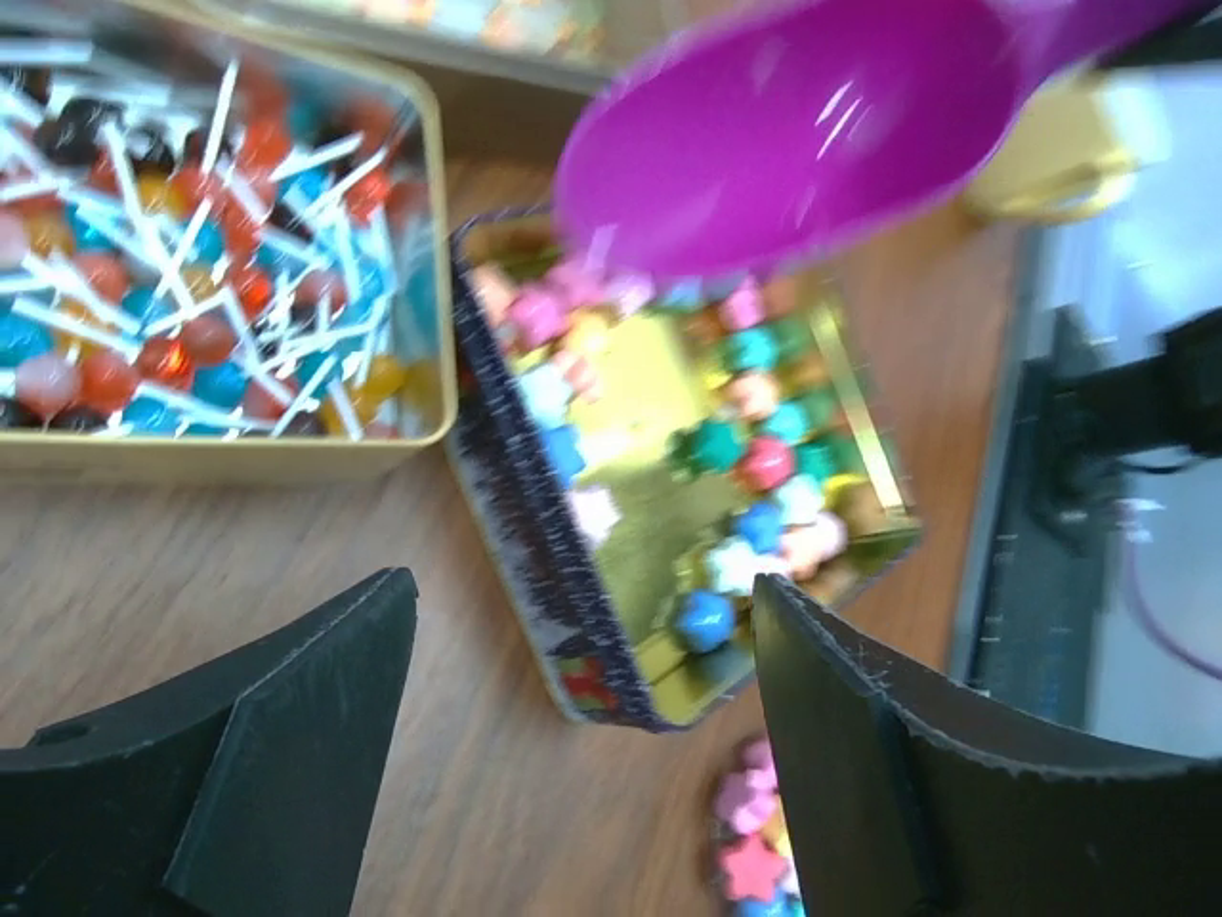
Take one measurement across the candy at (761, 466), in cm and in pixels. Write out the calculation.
Actual size ~ 2.3 cm
Opposite edges: (746, 482), (783, 446)
Size in pixels = sqrt((783 - 746)**2 + (482 - 446)**2) = 52 px
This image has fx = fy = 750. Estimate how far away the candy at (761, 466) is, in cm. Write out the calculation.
Distance = focal length * actual size / size in pixels = 750 * 2.3 / 52 = 33.2 cm
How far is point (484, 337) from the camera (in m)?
0.221
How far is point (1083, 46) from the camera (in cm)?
18.0
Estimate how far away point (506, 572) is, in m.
0.258
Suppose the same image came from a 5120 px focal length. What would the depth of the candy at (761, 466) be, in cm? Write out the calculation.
Distance = focal length * actual size / size in pixels = 5120 * 2.3 / 52 = 226.5 cm
